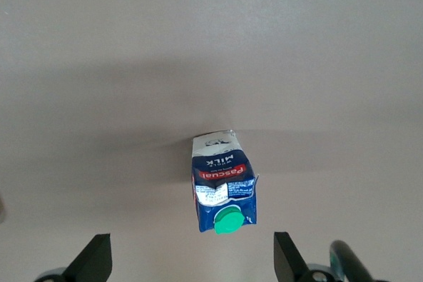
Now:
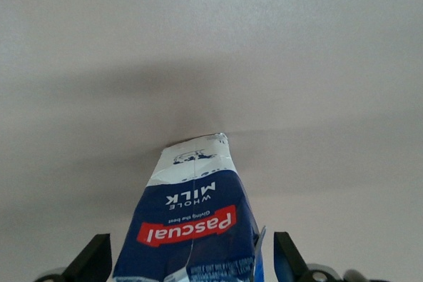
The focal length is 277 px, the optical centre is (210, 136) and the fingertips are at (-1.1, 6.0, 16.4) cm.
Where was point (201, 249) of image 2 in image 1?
[230, 178]
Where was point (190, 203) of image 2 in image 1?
[220, 164]
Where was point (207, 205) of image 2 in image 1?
[230, 165]
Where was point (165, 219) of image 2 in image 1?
[209, 170]
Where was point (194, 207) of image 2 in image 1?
[223, 165]
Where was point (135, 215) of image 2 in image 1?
[193, 168]
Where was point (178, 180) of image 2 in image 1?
[211, 154]
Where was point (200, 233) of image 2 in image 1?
[228, 175]
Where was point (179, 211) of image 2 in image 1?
[215, 167]
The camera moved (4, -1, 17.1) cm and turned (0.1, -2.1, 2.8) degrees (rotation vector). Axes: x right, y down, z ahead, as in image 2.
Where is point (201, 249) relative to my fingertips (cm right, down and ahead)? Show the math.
Match in image 1: (230, 178)
Lens distortion: small
Corrected for the turn = (230, 178) rotated by (-0.1, 2.1, -2.8) degrees = (242, 177)
Shift in y = 177 - 249 = -72 px
Pixels from centre = 177 - 136 = 41 px
Depth = (focal length * move down - pixels from centre * move ahead) / shift = (277 * (-1) - 41 * 17.1) / (-72) = (-277 - 701.1) / (-72) = -978.1 / (-72) = 13.6 cm
Right of the camera = (x - centre x) * depth / focal length = (201 - 210) * 13.6 / 277 = -0.4 cm
Down from the camera = (y - centre y) * depth / focal length = (249 - 136) * 13.6 / 277 = 5.5 cm
Offset = (right, down, depth) - fingertips = (-0.4, 5.5, 13.6) - (-1.1, 6.0, 16.4) = (0.7, -0.5, -2.8) cm
Would closing now pinch that exact spot? maybe
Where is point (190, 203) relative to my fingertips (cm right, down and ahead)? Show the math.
Match in image 1: (220, 164)
Lens distortion: small
Corrected for the turn = (220, 164) rotated by (-0.1, 2.1, -2.8) degrees = (232, 164)
Shift in x = 232 - 190 = 42 px
Pixels from centre = 232 - 210 = 22 px
Depth = (focal length * move right - pixels from centre * move ahead) / shift = (277 * 4 - 22 * 17.1) / 42 = (1108 - 376.2) / 42 = 731.8 / 42 = 17.4 cm
Right of the camera = (x - centre x) * depth / focal length = (190 - 210) * 17.4 / 277 = -1.3 cm
Down from the camera = (y - centre y) * depth / focal length = (203 - 136) * 17.4 / 277 = 4.2 cm
Offset = (right, down, depth) - fingertips = (-1.3, 4.2, 17.4) - (-1.1, 6.0, 16.4) = (-0.2, -1.8, 1.0) cm
Would closing now pinch that exact spot? maybe
